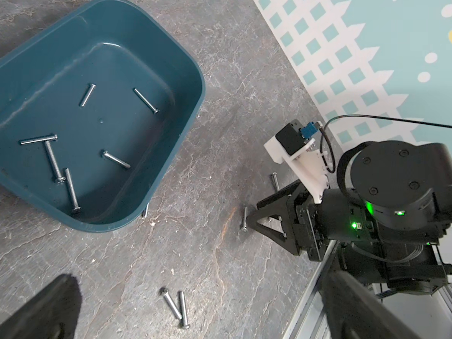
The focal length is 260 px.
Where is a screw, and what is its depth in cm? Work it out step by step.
Position in the image: (165, 291)
Opposite edges: (162, 288), (179, 319)
Apparent size = √((179 - 162)² + (319 - 288)²) = 35 px
Actual size ≈ 3.7 cm
Distance = focal length × actual size / apparent size = 260 × 3.7 / 35 = 27.5 cm
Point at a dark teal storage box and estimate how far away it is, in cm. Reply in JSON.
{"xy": [109, 46], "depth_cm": 34.8}
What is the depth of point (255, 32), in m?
0.609
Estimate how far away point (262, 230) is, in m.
0.349
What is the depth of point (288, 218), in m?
0.313
